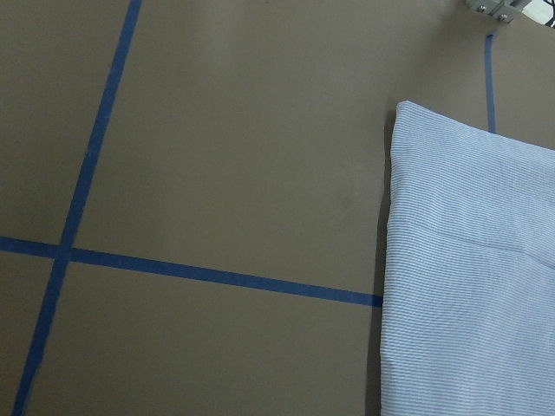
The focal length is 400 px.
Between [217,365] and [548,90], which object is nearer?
[217,365]

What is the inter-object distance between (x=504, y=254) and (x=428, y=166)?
115 millimetres

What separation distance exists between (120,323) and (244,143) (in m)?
0.177

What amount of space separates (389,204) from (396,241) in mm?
40

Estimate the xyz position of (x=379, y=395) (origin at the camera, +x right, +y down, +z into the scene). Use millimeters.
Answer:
(84, 154, 335)

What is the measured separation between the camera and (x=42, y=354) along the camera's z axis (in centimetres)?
27.2

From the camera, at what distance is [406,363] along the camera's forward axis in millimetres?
335

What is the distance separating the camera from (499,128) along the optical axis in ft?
1.512

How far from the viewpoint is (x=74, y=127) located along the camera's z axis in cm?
31.9

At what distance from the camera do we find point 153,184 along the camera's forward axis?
32.5 cm

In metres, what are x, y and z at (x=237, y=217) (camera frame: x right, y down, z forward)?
(-0.034, 0.006, 0.338)

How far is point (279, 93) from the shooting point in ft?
1.257

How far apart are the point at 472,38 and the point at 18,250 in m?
0.520

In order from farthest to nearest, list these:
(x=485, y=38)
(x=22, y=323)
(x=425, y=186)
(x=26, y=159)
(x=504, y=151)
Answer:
(x=485, y=38), (x=504, y=151), (x=425, y=186), (x=26, y=159), (x=22, y=323)

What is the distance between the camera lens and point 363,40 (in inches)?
17.08

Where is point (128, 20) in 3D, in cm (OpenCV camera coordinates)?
(-13.3, -16.9, 35.8)

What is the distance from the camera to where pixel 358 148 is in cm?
39.4

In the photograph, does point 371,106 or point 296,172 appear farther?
point 371,106

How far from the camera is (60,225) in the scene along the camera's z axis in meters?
0.297

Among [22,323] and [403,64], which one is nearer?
[22,323]

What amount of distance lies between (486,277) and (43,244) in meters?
0.382

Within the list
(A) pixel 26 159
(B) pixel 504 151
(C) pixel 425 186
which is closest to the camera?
(A) pixel 26 159

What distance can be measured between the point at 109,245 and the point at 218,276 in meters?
0.085
